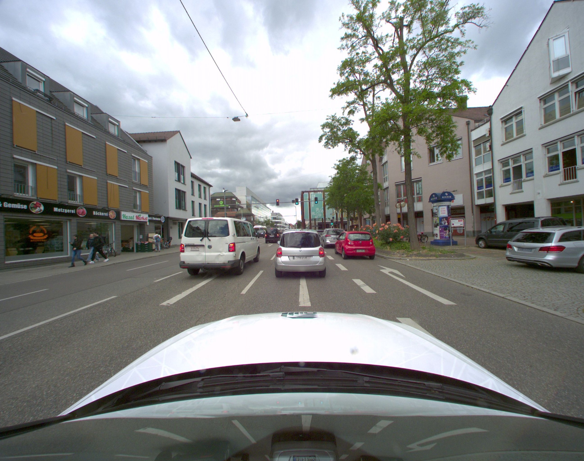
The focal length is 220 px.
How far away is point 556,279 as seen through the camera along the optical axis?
6.16 metres

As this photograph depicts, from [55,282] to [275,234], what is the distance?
19.4 metres

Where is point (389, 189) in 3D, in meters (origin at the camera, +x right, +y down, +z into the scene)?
(12.72, -5.33, 29.71)

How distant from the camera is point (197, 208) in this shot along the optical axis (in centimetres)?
3585

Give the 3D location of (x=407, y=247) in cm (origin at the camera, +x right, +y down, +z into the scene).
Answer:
(712, 118, 1395)

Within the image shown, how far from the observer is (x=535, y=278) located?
20.8 feet

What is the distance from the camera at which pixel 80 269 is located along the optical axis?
10.7 m

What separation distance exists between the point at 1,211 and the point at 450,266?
65.4 feet

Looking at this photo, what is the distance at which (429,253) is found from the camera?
1103 centimetres

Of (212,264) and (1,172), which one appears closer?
(212,264)

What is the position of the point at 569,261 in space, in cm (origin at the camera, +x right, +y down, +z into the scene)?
(880, 104, 704)

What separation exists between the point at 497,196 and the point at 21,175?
112ft

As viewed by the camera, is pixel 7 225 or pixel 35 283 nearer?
pixel 35 283

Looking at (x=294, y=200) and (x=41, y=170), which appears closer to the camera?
(x=41, y=170)

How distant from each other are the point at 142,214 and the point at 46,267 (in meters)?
8.17

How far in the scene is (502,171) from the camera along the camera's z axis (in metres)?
18.7

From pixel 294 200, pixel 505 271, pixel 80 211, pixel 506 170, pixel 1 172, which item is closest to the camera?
pixel 505 271

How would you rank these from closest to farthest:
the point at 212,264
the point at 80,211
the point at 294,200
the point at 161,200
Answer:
the point at 212,264
the point at 80,211
the point at 161,200
the point at 294,200

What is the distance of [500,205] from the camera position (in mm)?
18844

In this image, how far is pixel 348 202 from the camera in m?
22.1

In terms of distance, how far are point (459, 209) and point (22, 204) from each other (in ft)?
121

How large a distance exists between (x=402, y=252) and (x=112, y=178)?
20673 mm

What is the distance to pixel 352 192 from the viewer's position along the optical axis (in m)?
22.1
